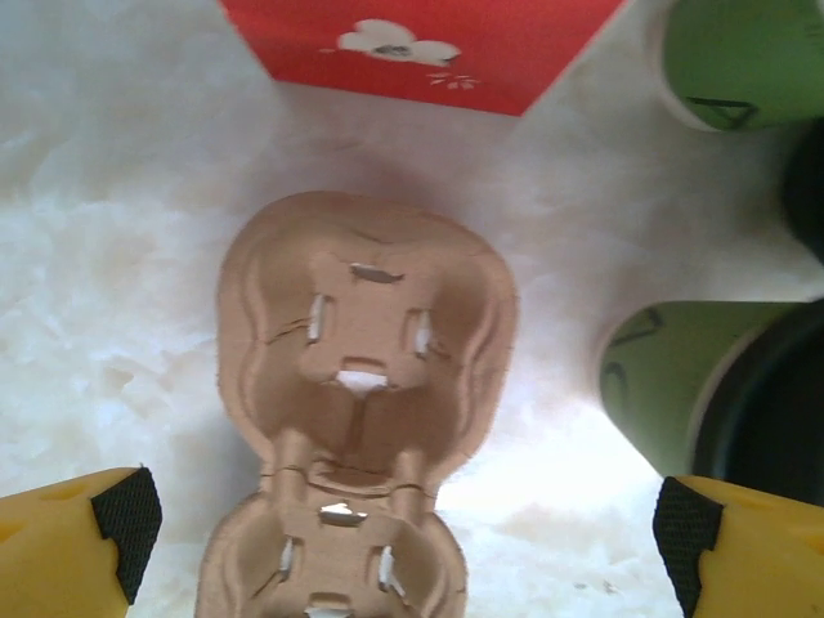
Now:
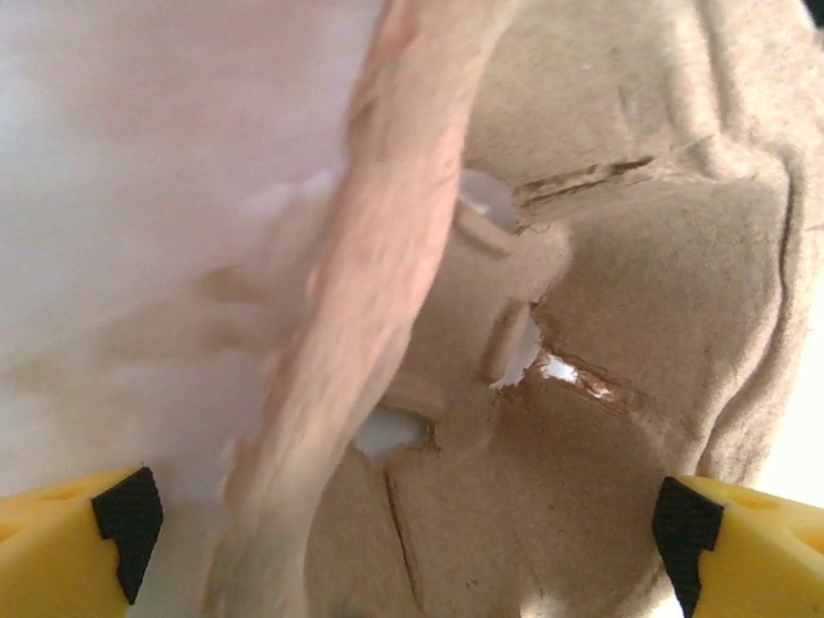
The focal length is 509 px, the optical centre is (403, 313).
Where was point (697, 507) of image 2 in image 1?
on the gripper
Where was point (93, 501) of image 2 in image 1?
on the gripper
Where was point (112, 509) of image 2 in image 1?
on the gripper
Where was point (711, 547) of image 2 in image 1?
on the gripper
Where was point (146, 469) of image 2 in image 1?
on the gripper
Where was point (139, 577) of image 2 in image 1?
on the gripper
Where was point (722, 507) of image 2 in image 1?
on the gripper
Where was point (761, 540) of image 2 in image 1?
on the gripper
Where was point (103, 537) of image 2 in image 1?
on the gripper
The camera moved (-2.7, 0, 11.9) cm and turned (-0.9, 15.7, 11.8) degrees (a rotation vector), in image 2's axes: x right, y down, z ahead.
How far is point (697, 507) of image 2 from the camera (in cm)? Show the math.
Match in image 1: it moves with the camera, so can't triangulate
Depth ≈ 8.3 cm
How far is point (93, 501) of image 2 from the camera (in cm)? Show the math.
Match in image 1: it moves with the camera, so can't triangulate
Depth ≈ 7.8 cm
